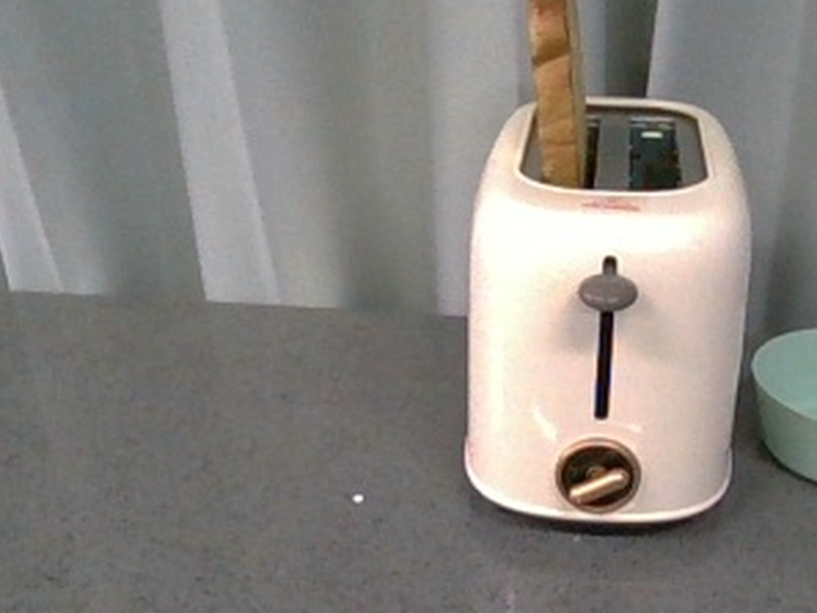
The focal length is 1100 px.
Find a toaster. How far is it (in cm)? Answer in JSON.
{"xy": [609, 284], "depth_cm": 44.4}
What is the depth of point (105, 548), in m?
0.53
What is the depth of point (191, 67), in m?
0.69
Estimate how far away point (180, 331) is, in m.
0.76
